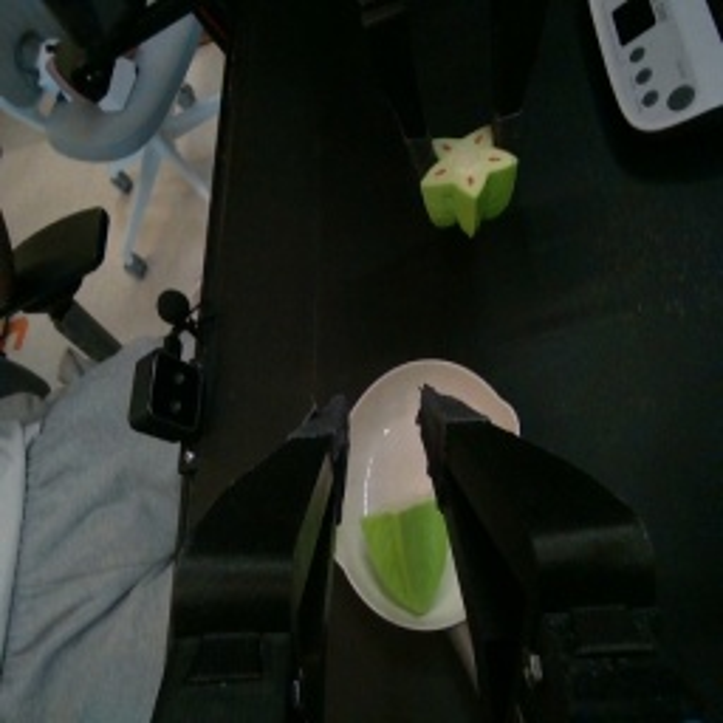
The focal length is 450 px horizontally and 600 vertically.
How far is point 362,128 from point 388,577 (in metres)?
0.334

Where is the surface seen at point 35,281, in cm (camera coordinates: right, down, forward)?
(-46.0, -8.7, 62.0)

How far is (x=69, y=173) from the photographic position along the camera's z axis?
6.262 feet

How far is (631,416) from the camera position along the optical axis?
0.275m

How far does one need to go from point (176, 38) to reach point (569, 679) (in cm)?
123.4

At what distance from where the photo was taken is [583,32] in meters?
0.384

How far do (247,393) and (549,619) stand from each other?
1.188 feet

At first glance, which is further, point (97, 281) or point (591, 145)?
point (97, 281)

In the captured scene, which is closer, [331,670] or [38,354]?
[331,670]

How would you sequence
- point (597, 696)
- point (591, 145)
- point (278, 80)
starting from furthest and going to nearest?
point (278, 80), point (591, 145), point (597, 696)

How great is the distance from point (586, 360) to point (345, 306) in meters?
0.194

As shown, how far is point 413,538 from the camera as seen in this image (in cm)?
27.7

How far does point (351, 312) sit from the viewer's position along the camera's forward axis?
38.8 cm

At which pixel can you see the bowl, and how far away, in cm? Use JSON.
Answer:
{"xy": [391, 453], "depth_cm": 32.8}

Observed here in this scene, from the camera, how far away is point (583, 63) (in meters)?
0.374

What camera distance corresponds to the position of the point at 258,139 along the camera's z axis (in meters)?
0.520

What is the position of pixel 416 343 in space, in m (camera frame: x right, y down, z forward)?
(0.044, -0.012, 0.353)

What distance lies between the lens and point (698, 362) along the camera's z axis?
0.270 metres
